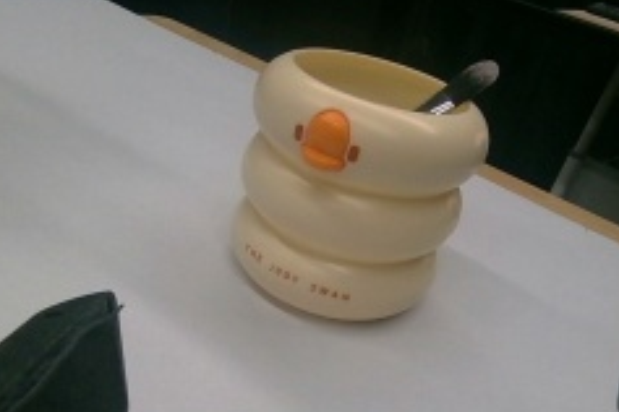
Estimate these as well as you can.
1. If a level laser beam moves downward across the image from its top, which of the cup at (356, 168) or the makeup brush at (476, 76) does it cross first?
the makeup brush
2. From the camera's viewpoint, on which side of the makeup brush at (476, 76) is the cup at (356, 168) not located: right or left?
right
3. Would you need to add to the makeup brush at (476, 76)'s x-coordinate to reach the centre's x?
no
